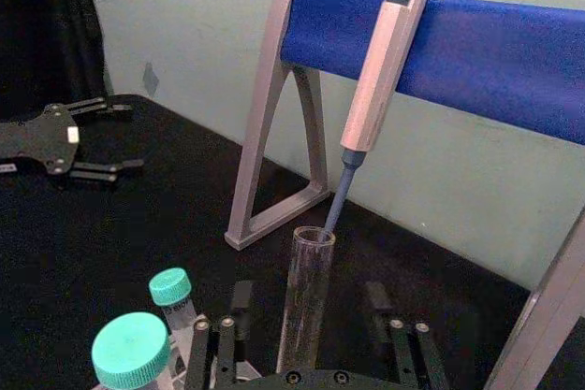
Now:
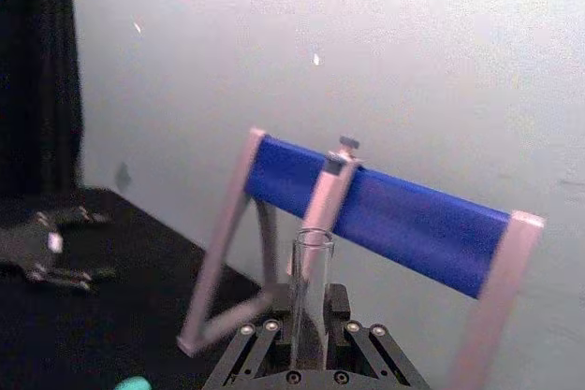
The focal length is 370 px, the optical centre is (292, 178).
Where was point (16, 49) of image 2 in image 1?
out of view
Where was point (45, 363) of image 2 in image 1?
[93, 261]
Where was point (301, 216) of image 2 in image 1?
[357, 74]
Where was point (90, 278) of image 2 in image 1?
[116, 170]
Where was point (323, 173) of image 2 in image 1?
[385, 4]
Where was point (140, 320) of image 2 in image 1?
[184, 218]
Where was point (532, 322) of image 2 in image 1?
out of view
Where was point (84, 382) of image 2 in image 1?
[133, 278]
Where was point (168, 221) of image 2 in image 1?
[202, 120]
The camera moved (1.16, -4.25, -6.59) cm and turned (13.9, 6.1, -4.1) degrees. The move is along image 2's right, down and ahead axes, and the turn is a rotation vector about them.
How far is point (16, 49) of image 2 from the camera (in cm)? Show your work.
In image 1: out of view, so can't triangulate
Estimated depth ~ 81.7 cm
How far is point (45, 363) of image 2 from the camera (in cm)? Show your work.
In image 1: (93, 261)
Lens distortion: small
Corrected for the turn = (93, 261) rotated by (-13.9, -6.1, 4.1) degrees = (8, 354)
Disparity in x = 8 - 45 = -37 px
Pixels from centre = 8 - 292 = -284 px
Depth = (focal length * move right - pixels from centre * move ahead) / disparity = (370 * 1.16 - (-284) * (-6.59)) / (-37) = (429.2 - 1871.56) / (-37) = -1442.36 / (-37) = 39.0 cm
